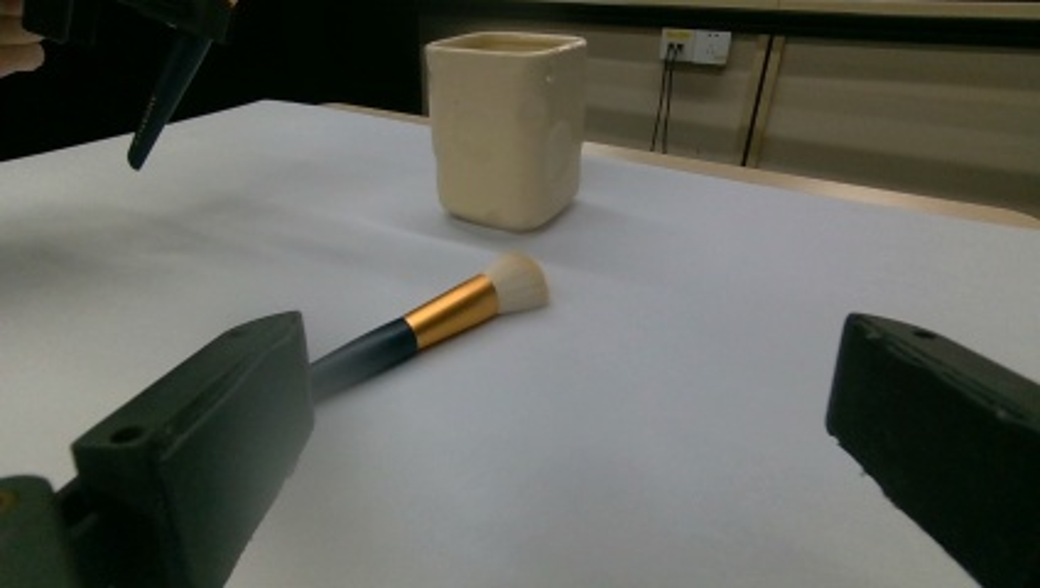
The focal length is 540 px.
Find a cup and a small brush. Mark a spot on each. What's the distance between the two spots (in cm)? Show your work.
Cup: at (504, 128), depth: about 30.3 cm
Small brush: at (459, 309), depth: about 24.6 cm
Difference in the image plane: about 10.3 cm
Depth difference = 30.3 - 24.6 = 5.7 cm
Total distance = sqrt(difference in the image plane^2 + depth difference^2) = sqrt(10.3^2 + 5.7^2) = 11.8 cm
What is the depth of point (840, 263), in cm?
30.8
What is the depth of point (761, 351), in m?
0.241
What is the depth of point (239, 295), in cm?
28.4
